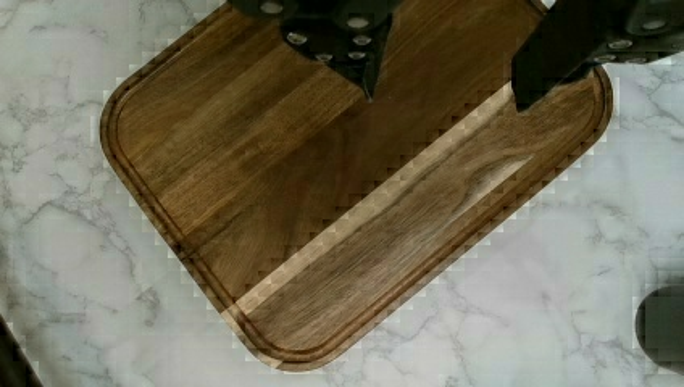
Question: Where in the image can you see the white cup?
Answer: Can't see any white cup.

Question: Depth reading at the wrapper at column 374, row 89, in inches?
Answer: Wrapper not visible.

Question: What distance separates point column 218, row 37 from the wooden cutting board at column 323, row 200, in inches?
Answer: Roughly 7.2 inches.

